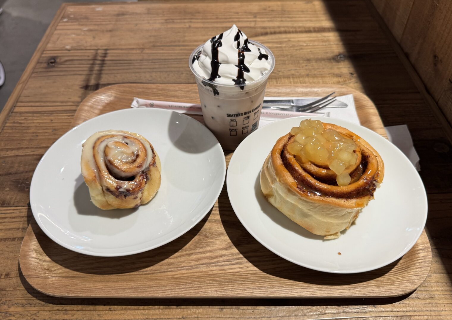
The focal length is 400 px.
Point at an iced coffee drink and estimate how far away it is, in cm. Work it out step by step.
Pixel: (231, 84)
Opposite edges: (231, 149), (232, 26)
Span in the image = √((232 − 231)² + (149 − 26)²) = 123 px
Actual span ≈ 12.5 cm
Distance = focal length × actual span / span in the image = 400 × 12.5 / 123 = 40.7 cm
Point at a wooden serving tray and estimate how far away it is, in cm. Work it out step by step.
Pixel: (209, 242)
Opposite edges: (26, 236), (427, 245)
Span in the image = √((427 − 26)² + (245 − 236)²) = 401 px
Actual span ≈ 37.0 cm
Distance = focal length × actual span / span in the image = 400 × 37.0 / 401 = 36.9 cm
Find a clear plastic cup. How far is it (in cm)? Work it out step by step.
Pixel: (232, 105)
Opposite edges: (223, 148), (250, 40)
Span in the image = √((250 − 223)² + (148 − 40)²) = 111 px
Actual span ≈ 11.7 cm
Distance = focal length × actual span / span in the image = 400 × 11.7 / 111 = 42.2 cm
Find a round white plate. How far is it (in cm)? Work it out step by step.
Pixel: (355, 242)
Opposite edges: (226, 184), (423, 227)
Span in the image = √((423 − 226)² + (227 − 184)²) = 202 px
Actual span ≈ 19.4 cm
Distance = focal length × actual span / span in the image = 400 × 19.4 / 202 = 38.4 cm
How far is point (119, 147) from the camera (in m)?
0.385
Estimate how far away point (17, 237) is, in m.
0.397
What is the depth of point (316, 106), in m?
0.494
